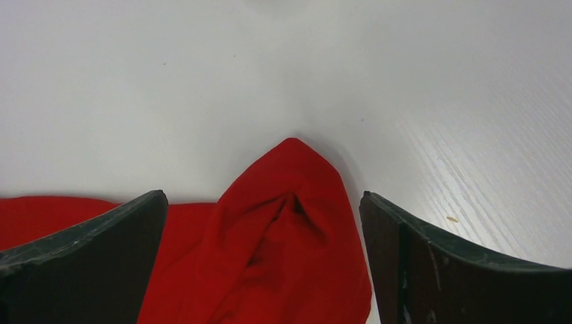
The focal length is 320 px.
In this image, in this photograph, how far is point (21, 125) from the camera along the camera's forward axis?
1.266 feet

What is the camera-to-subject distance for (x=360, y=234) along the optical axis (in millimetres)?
256

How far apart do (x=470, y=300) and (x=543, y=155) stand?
0.209 metres

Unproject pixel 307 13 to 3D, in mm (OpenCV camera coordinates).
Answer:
(18, -126, 272)

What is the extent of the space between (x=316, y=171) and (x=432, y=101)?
0.331ft

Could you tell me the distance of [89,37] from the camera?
1.153 feet

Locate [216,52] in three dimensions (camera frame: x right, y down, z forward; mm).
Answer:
(-66, -102, 299)

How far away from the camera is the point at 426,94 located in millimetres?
243

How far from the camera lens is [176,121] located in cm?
31.1

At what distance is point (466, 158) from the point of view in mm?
234

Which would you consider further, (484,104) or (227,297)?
(227,297)

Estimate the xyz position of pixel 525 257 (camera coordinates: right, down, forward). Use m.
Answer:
(0.161, 0.064, 0.223)

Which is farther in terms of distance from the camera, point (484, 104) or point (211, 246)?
point (211, 246)

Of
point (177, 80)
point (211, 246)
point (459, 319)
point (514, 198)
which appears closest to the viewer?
point (459, 319)

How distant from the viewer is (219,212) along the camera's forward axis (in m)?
0.274

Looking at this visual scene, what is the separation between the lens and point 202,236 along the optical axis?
0.957 ft

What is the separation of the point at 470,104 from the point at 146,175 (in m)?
0.293

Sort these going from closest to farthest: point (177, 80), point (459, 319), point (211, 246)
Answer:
point (459, 319) < point (211, 246) < point (177, 80)

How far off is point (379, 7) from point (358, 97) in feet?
0.236

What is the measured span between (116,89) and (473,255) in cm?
35.9

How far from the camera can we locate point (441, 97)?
24.0cm

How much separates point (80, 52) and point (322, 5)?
0.920 feet

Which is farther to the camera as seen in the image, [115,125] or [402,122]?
[115,125]
